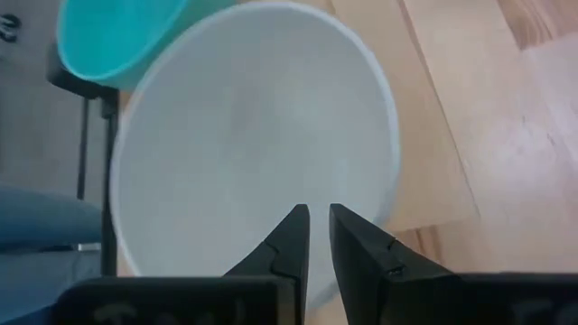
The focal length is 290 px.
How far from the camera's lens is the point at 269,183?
190mm

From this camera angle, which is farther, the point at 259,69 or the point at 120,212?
the point at 259,69

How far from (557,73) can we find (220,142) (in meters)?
0.19

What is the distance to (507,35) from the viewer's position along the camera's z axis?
0.16 m

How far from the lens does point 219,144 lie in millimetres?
192

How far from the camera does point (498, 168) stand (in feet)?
0.49

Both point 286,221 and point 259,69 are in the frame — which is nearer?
point 286,221

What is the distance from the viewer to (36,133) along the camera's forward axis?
2022mm

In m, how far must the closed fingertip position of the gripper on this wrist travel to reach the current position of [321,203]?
0.07

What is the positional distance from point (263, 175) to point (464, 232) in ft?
0.39

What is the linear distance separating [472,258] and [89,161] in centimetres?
197.8

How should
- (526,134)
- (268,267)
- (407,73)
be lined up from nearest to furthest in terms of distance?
(268,267), (526,134), (407,73)

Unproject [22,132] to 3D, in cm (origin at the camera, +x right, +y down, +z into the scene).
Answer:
(-194.4, -23.0, 211.6)

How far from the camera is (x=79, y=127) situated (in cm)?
180.3

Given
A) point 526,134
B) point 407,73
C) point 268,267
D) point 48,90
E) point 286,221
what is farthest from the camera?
point 48,90

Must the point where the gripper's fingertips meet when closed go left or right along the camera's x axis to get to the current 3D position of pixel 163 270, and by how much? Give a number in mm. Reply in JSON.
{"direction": "left", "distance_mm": 75}

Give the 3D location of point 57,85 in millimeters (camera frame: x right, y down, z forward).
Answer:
(-215, -73, 270)

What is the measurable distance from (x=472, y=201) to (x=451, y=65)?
0.260ft

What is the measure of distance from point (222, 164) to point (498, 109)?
0.16 metres

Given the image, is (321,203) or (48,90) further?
(48,90)

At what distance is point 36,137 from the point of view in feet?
6.60

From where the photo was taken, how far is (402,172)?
170 mm

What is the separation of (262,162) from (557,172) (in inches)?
6.12

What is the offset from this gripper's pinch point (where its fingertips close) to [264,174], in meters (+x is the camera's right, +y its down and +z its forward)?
(-0.027, -0.011, 0.082)

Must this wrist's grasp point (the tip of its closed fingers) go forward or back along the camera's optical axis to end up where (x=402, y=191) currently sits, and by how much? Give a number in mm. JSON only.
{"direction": "forward", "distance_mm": 58}

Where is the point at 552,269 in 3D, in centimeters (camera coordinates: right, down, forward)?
(12.0, 4.8, 13.3)

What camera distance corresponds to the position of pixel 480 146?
15.5 cm
